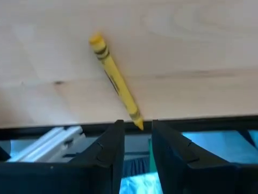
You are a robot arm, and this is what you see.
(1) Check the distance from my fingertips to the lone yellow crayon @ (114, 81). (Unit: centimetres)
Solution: The lone yellow crayon @ (114, 81) is 3.7 cm away.
